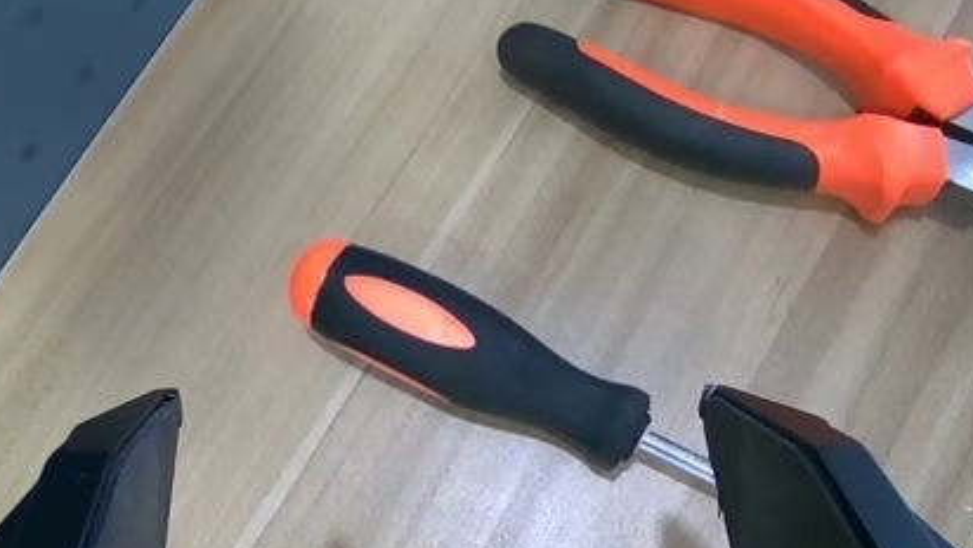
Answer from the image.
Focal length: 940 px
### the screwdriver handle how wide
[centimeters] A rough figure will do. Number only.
2

